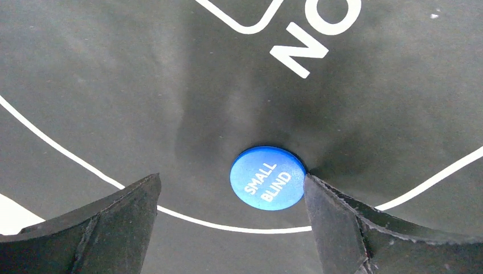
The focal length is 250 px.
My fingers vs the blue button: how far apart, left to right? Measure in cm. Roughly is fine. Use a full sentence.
The sideways correction needed to align the end effector with the blue button is 2 cm to the right.
